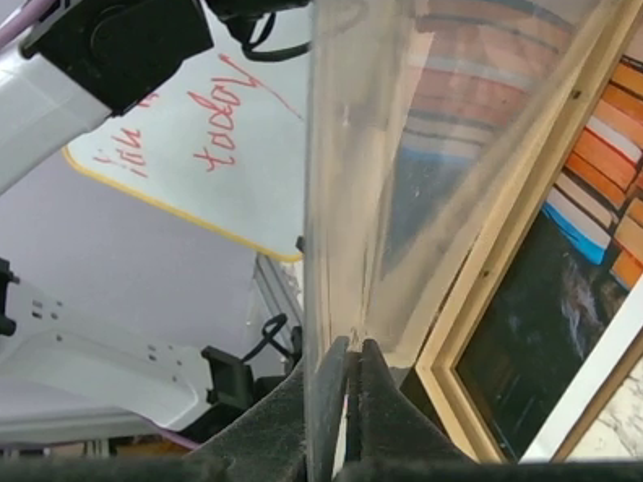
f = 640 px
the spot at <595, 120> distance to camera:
324 millimetres
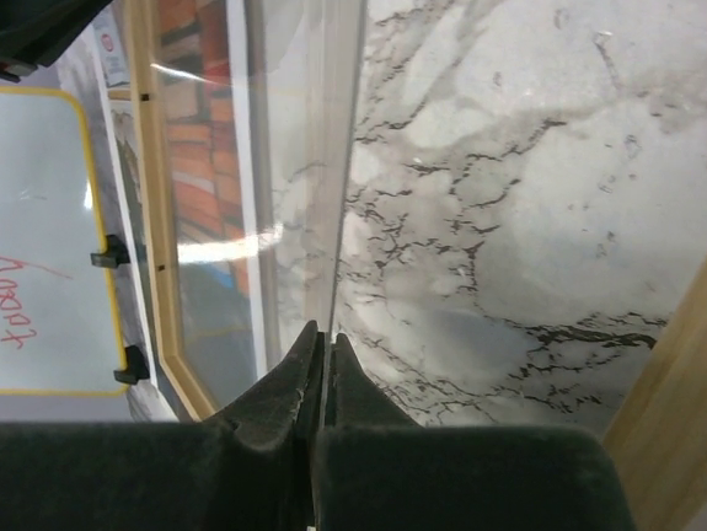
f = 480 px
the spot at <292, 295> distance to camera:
227 millimetres
